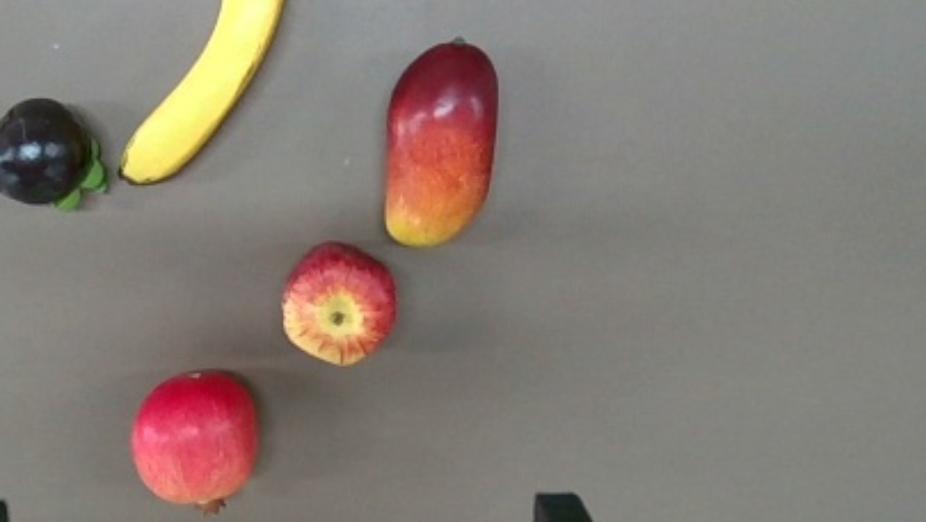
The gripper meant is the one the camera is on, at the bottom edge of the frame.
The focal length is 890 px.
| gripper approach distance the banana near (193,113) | 14 in |
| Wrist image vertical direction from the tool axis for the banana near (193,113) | Up |
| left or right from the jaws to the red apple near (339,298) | Right |
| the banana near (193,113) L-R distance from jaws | 3 in to the left |
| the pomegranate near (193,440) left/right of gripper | Left |
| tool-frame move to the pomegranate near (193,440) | 3 in to the left, 5 in down, 14 in forward |
